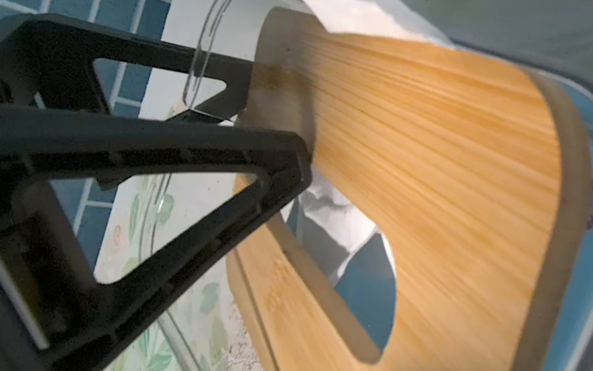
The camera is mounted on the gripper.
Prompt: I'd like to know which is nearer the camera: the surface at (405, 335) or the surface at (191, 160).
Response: The surface at (405, 335)

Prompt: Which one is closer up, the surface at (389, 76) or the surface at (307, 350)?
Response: The surface at (389, 76)

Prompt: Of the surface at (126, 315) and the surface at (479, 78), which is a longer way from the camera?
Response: The surface at (126, 315)

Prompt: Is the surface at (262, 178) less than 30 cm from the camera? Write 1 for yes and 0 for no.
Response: 1

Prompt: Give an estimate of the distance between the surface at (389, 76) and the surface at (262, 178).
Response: 6.0 cm

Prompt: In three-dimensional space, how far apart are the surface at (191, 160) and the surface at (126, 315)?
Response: 4.4 cm

